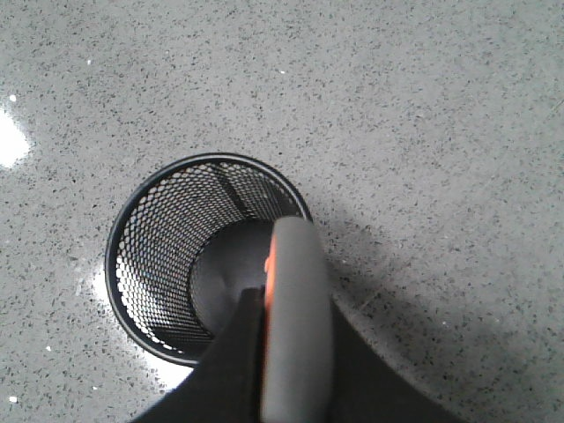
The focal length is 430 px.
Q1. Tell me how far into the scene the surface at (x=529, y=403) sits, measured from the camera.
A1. 23 centimetres.

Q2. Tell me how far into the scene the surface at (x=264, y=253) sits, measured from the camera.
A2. 26 centimetres.

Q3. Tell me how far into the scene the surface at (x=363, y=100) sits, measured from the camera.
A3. 30 centimetres.

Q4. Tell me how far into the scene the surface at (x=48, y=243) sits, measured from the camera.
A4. 29 centimetres.

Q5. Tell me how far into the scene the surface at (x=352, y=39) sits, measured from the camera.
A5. 32 centimetres.

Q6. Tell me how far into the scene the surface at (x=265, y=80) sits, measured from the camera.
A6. 31 centimetres.

